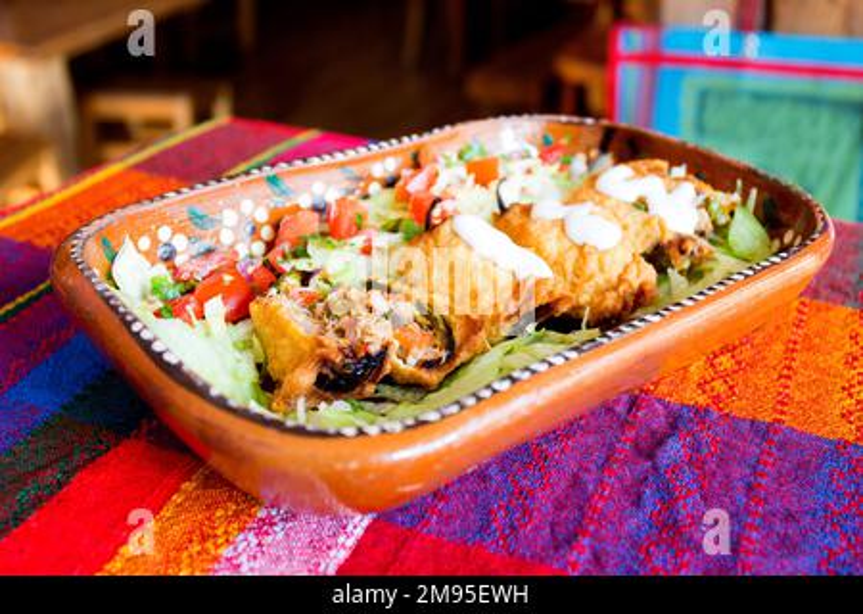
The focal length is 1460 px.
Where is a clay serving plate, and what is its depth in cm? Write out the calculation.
Position in the image: (472, 415)
Opposite edges: (104, 352), (823, 259)
Apparent span = √((823 - 104)² + (352 - 259)²) = 725 px
Real span ≈ 27.0 cm
Depth = focal length · real span / apparent span = 1460 · 27.0 / 725 = 54.4 cm
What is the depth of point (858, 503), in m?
0.566
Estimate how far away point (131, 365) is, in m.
0.534
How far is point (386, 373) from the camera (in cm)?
57.5
